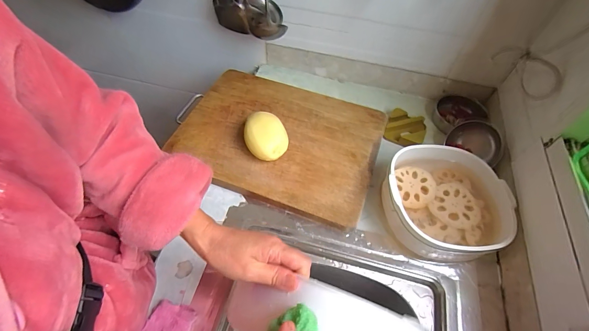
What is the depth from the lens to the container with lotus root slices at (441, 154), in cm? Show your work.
Opposite edges: (381, 203), (516, 203)
Physical span parallel to the image plane ≈ 24.3 cm
Span in the image = 516 − 381 = 135 px
Focal length ≈ 290 px
Depth = focal length × physical span / span in the image = 290 × 24.3 / 135 = 52.2 cm
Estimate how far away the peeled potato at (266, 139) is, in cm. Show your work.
Opposite edges: (265, 111), (265, 161)
Physical span parallel to the image plane ≈ 10.0 cm
Span in the image = 161 − 111 = 50 px
Depth = focal length × physical span / span in the image = 290 × 10.0 / 50 = 58.0 cm
